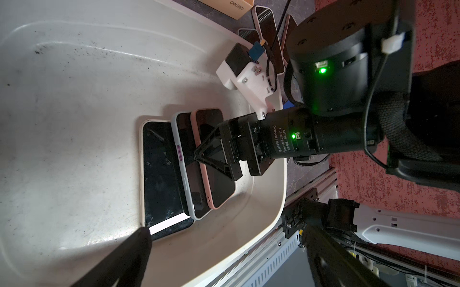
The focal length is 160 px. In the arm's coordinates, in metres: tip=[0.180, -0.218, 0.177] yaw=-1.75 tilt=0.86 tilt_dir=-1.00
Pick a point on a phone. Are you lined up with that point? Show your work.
Phone: pixel (205, 118)
Where the gripper would land if lowered vertically: (153, 190)
Offset right in the image ≈ 0.065 m
Offset up in the image ≈ 0.094 m
Image right, in the arm's axes = (cos(yaw), sin(yaw)) = (cos(-1.75), sin(-1.75)) = (-0.178, -0.984)
Image up, in the arm's axes = (-sin(yaw), cos(yaw)) = (0.984, -0.178)
Move = offset right * image right + offset up * image up = 0.065 * (-0.178, -0.984) + 0.094 * (0.984, -0.178) = (0.081, -0.081) m
Goal = tip + move = (0.180, -0.218) + (0.081, -0.081) = (0.261, -0.299) m
Length of the move = sqrt(0.081^2 + (-0.081)^2) = 0.115 m
Lined up (within 0.02 m)? 0.115 >= 0.02, so no
